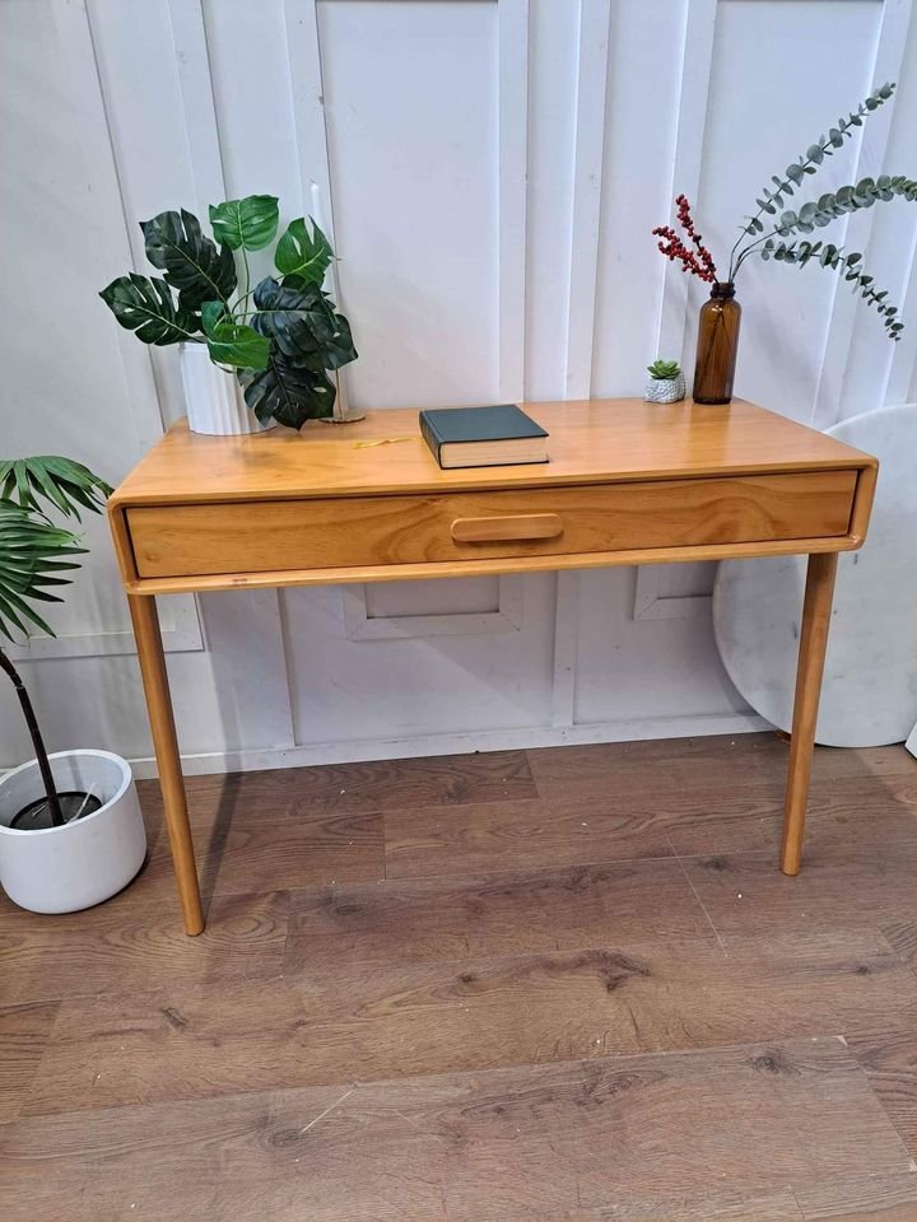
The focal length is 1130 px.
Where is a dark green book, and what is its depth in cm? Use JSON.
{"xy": [483, 435], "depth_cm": 162.6}
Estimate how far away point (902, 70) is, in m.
1.897
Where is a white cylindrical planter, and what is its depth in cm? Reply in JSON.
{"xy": [213, 395], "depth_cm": 179.3}
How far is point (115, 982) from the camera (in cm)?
176.7
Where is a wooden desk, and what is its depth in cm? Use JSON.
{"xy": [484, 527], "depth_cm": 161.2}
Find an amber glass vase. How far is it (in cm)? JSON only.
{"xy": [717, 345], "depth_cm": 191.1}
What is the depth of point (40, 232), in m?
1.842
